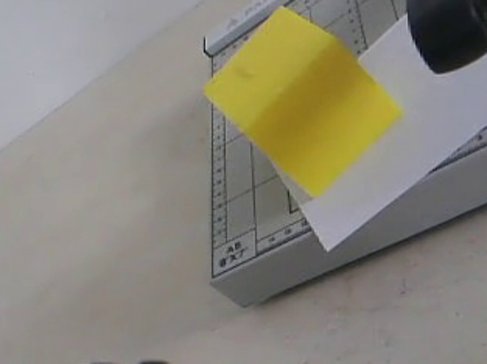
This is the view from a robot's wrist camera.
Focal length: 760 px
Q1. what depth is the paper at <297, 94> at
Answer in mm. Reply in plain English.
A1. It's 361 millimeters away.

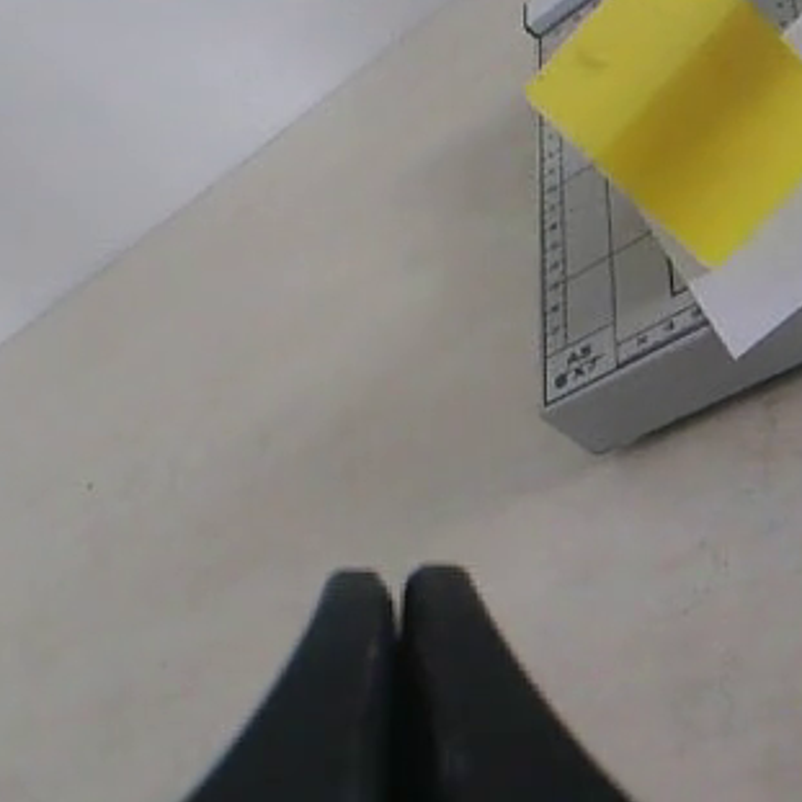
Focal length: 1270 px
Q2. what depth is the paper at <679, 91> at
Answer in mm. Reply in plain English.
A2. It's 358 millimeters away.

